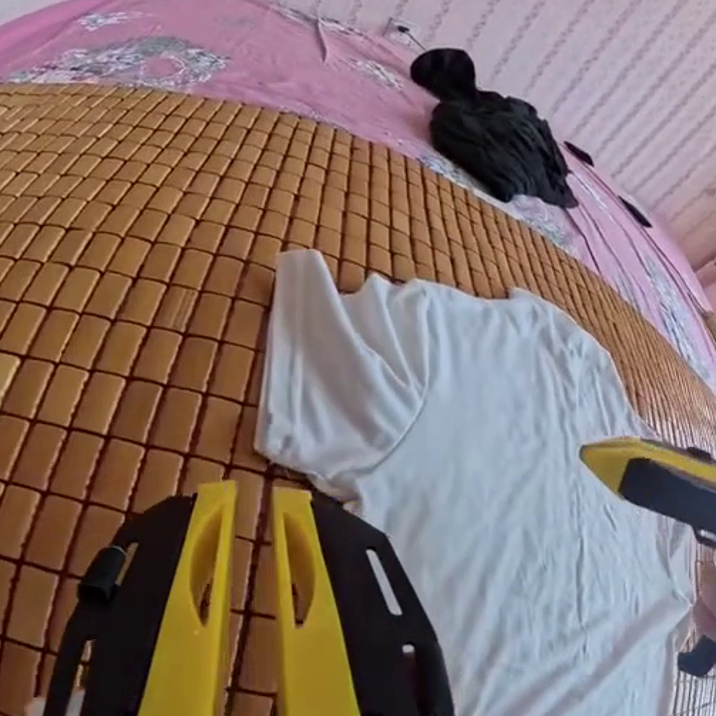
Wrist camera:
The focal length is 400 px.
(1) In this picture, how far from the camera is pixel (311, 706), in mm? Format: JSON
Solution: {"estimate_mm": 48}
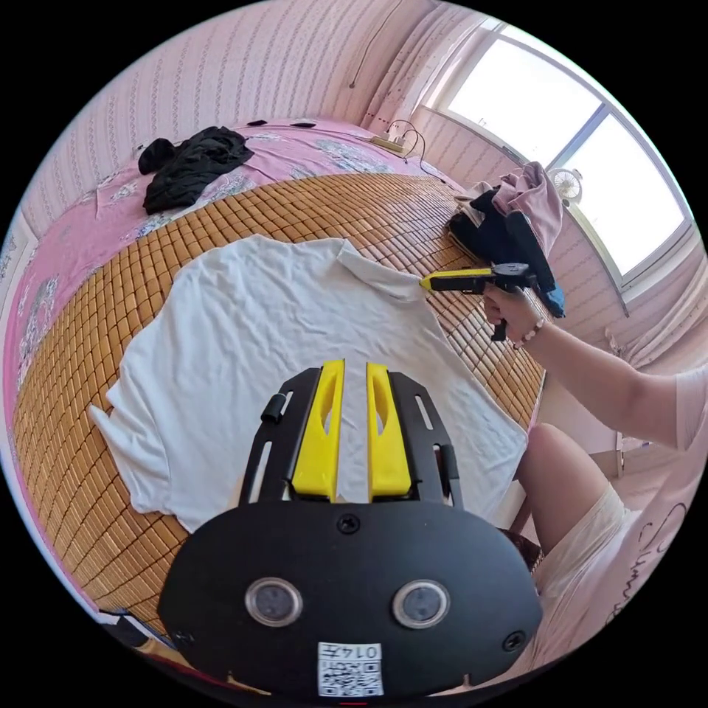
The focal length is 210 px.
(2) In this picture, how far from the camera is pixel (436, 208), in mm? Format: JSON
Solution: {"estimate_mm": 532}
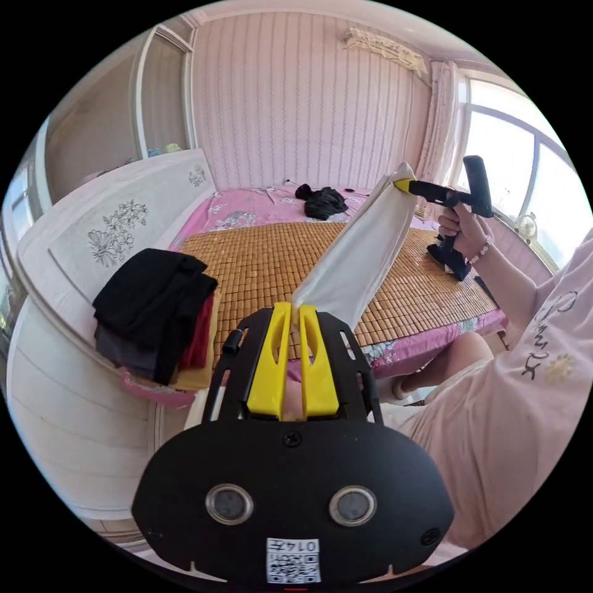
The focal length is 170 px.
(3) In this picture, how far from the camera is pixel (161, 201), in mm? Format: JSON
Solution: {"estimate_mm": 668}
